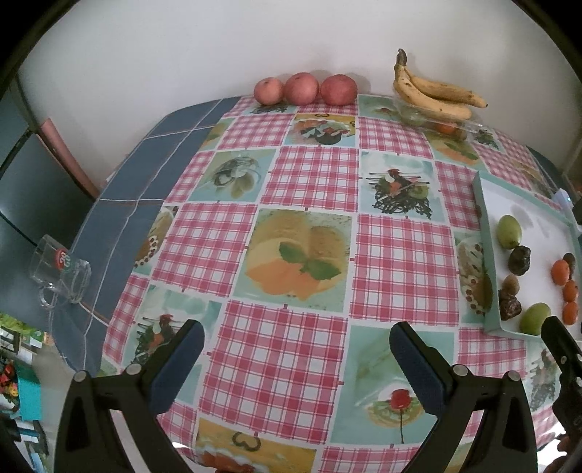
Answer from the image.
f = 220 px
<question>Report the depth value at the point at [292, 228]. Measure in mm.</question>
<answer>The point at [292, 228] sits about 261mm away.</answer>
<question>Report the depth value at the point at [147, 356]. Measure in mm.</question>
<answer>The point at [147, 356] sits about 201mm away.</answer>
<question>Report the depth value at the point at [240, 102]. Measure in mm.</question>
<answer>The point at [240, 102] sits about 464mm away.</answer>
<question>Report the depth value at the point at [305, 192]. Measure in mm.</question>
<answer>The point at [305, 192] sits about 285mm away.</answer>
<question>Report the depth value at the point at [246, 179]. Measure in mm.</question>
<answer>The point at [246, 179] sits about 312mm away.</answer>
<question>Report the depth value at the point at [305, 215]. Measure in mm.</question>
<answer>The point at [305, 215] sits about 268mm away.</answer>
